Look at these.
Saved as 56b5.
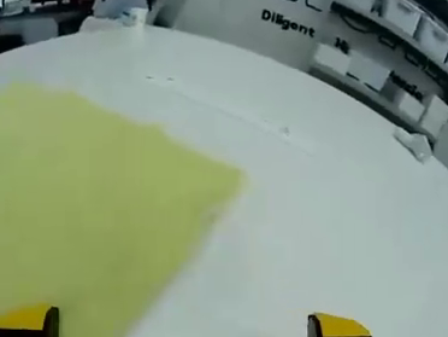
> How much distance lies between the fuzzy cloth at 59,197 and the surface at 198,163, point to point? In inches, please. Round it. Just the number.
5
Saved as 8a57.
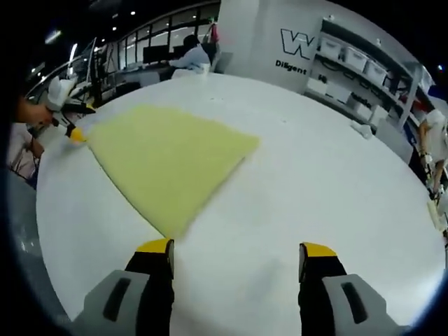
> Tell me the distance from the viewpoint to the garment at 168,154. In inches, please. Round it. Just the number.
9
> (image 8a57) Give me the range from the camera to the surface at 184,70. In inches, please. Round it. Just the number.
60
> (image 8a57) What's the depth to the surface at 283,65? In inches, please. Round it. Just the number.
72
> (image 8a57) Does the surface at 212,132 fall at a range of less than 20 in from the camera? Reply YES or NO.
YES
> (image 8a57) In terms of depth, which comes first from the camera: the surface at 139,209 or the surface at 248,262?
surface at 248,262
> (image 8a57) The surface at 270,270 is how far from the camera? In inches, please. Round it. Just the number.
5
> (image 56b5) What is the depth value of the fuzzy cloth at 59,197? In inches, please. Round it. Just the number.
6
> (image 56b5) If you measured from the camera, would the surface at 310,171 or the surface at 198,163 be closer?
surface at 198,163
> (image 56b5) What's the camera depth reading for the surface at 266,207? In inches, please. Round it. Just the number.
9
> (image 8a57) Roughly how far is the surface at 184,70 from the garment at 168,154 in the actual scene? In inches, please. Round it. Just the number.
76
